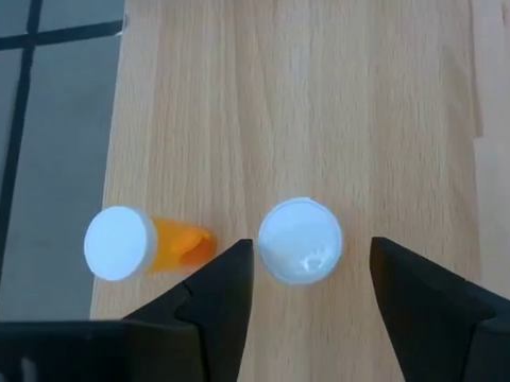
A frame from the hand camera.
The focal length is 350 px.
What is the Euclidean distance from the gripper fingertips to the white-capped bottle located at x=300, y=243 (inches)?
0.3
